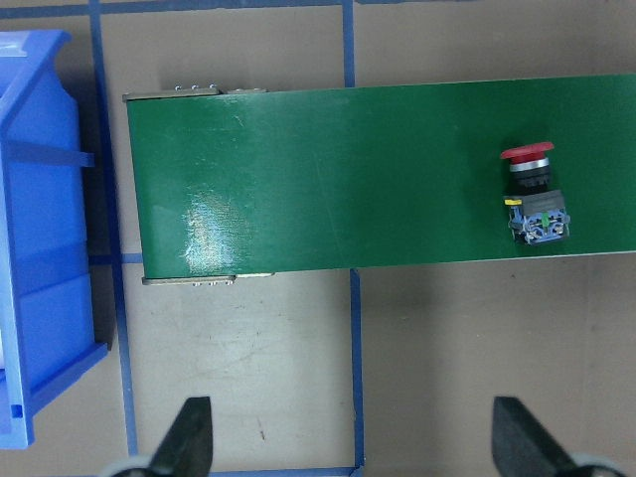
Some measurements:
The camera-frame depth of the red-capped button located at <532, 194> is 37.1 centimetres.
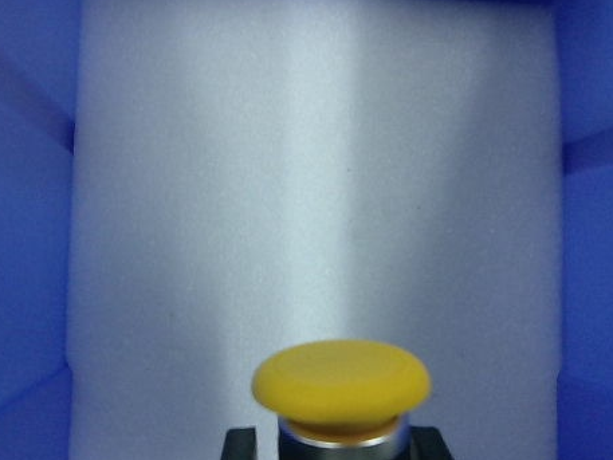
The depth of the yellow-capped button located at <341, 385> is 13.6 centimetres.
